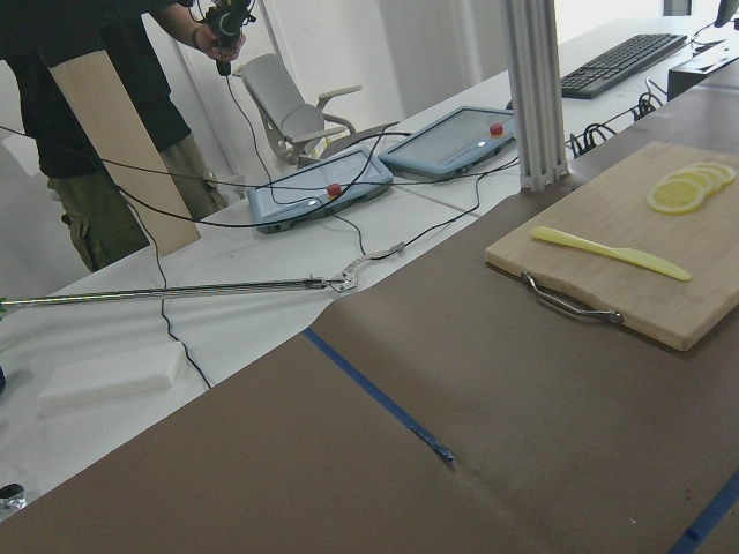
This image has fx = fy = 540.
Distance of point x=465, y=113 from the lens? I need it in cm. 126.1 cm
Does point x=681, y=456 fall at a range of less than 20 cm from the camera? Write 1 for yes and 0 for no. 0
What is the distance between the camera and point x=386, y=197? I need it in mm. 1067 mm
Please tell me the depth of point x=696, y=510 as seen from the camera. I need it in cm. 34.9 cm
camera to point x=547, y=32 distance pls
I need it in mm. 628 mm
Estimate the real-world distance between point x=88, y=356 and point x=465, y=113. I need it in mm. 939 mm
